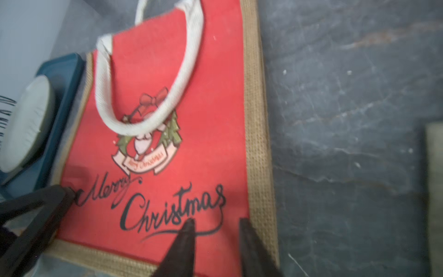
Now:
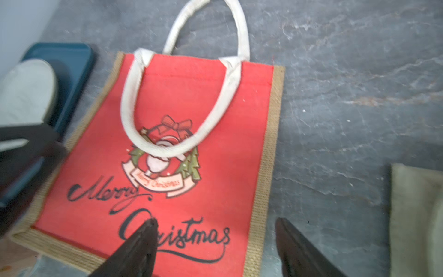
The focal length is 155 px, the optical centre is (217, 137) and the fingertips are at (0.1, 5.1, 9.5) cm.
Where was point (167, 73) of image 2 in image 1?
[131, 49]
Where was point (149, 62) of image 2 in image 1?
[112, 47]
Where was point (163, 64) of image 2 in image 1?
[125, 42]
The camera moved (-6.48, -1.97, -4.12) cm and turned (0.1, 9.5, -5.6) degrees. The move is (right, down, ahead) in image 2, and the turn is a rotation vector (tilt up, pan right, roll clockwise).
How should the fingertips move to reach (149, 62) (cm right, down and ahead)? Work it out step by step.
In image 1: (112, 47)
Lens distortion: small
Without the rotation = (112, 47) rotated by (-0.1, -9.5, 5.6) degrees = (81, 23)
Disparity in x = 81 - 149 = -68 px
Pixels from centre = 81 - 217 = -136 px
Depth = (focal length × move right - pixels from centre × move ahead) / disparity = (155 × (-6.48) - (-136) × (-4.12)) / (-68) = (-1004.4 - 560.32) / (-68) = -1564.72 / (-68) = 23.0 cm
Right of the camera ≈ -10.0 cm
Down from the camera ≈ -10.4 cm
Offset = (right, down, depth) - fingertips = (-10.0, -10.4, 23.0) - (0.1, 5.1, 9.5) = (-10.1, -15.5, 13.5) cm
Between the fingers? no
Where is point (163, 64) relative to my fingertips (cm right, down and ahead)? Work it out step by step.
In image 1: (125, 42)
Lens distortion: small
Without the rotation = (125, 42) rotated by (-0.1, -9.5, 5.6) degrees = (98, 20)
Disparity in x = 98 - 163 = -65 px
Pixels from centre = 98 - 217 = -119 px
Depth = (focal length × move right - pixels from centre × move ahead) / disparity = (155 × (-6.48) - (-119) × (-4.12)) / (-65) = (-1004.4 - 490.28) / (-65) = -1494.68 / (-65) = 23.0 cm
Right of the camera ≈ -7.9 cm
Down from the camera ≈ -10.2 cm
Offset = (right, down, depth) - fingertips = (-7.9, -10.2, 23.0) - (0.1, 5.1, 9.5) = (-8.0, -15.3, 13.5) cm
Between the fingers? no
